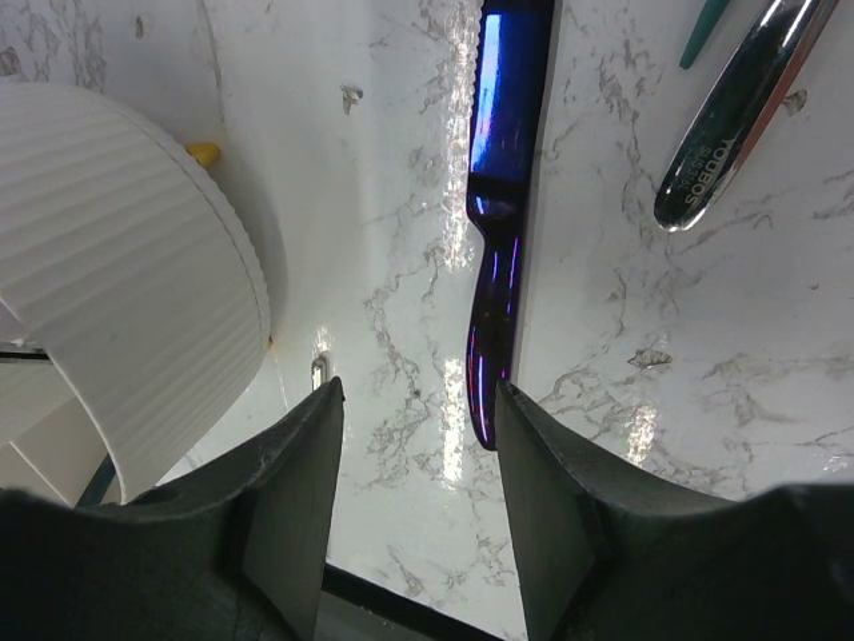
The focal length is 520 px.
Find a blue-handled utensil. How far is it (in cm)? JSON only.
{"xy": [501, 175], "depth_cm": 15.3}
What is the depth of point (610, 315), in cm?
16.8
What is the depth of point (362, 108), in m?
0.164
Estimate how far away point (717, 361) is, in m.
0.162
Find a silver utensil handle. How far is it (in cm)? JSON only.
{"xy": [733, 123], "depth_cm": 12.3}
